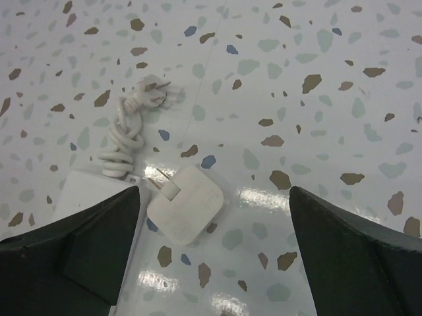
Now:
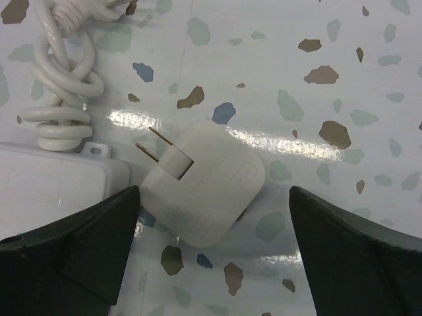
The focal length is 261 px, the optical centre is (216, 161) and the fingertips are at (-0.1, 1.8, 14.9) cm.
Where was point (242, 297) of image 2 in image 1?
[209, 290]
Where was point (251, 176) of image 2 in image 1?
[214, 200]
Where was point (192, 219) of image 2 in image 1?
[177, 227]
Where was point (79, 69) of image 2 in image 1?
[131, 132]
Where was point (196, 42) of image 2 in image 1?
[196, 119]
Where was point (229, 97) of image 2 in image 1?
[212, 152]
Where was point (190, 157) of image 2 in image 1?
[178, 187]
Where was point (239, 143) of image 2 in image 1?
[209, 179]
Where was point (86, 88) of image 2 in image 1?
[133, 143]
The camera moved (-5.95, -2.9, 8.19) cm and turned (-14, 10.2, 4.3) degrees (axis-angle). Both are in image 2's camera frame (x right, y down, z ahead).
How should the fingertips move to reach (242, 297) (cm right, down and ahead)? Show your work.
Match in image 1: (209, 290)
Lens distortion: small
With the camera's turn undone = (209, 290) rotated by (14, -10.2, -4.3) degrees = (171, 221)
Disparity in y = 221 - 297 = -76 px
Pixels from centre = 221 - 161 = 60 px
Depth = (focal length * move down - pixels from centre * move ahead) / disparity = (261 * (-2.9) - 60 * 8.19) / (-76) = (-756.9 - 491.4) / (-76) = -1248.3 / (-76) = 16.4 cm
Right of the camera: about 1.7 cm
Down from the camera: about 8.7 cm
From the fingertips = (right, down, depth) - fingertips = (1.7, 8.7, 16.4) - (-0.1, 1.8, 14.9) = (1.8, 6.9, 1.5) cm
Between the fingers? no
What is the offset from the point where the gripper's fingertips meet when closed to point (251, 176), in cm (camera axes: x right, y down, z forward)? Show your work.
Match in image 1: (214, 200)
Lens distortion: small
With the camera's turn undone = (214, 200) rotated by (14, -10.2, -4.3) degrees = (168, 138)
Disparity in x = 168 - 251 = -83 px
Pixels from centre = 168 - 216 = -48 px
Depth = (focal length * move right - pixels from centre * move ahead) / disparity = (261 * (-5.95) - (-48) * 8.19) / (-83) = (-1552.95 - (-393.12)) / (-83) = -1159.83 / (-83) = 14.0 cm
Right of the camera = (x - centre x) * depth / focal length = (251 - 216) * 14.0 / 261 = 1.9 cm
Down from the camera = (y - centre y) * depth / focal length = (176 - 161) * 14.0 / 261 = 0.8 cm
From the fingertips = (right, down, depth) - fingertips = (1.9, 0.8, 14.0) - (-0.1, 1.8, 14.9) = (2.0, -1.0, -0.9) cm
Between the fingers? maybe
